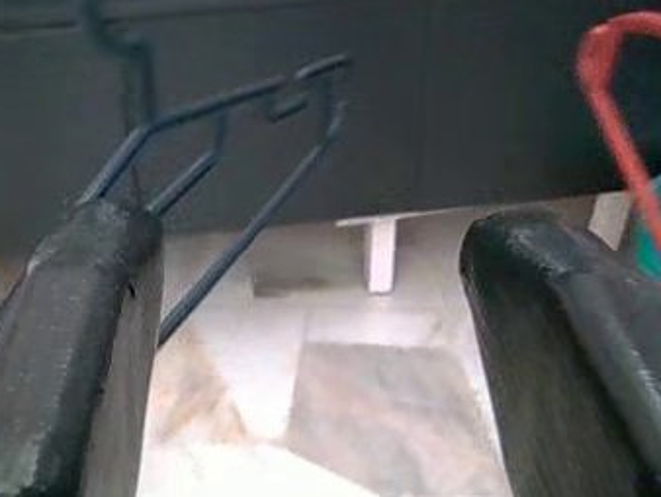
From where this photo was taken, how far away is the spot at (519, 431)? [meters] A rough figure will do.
0.09 meters
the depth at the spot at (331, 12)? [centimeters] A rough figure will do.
86 centimeters
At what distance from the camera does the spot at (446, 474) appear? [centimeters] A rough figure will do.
101 centimeters
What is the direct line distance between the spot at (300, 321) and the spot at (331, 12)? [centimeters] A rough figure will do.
50 centimeters
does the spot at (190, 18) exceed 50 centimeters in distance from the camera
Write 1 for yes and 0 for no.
1
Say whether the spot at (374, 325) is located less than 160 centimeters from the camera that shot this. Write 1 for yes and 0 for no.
1
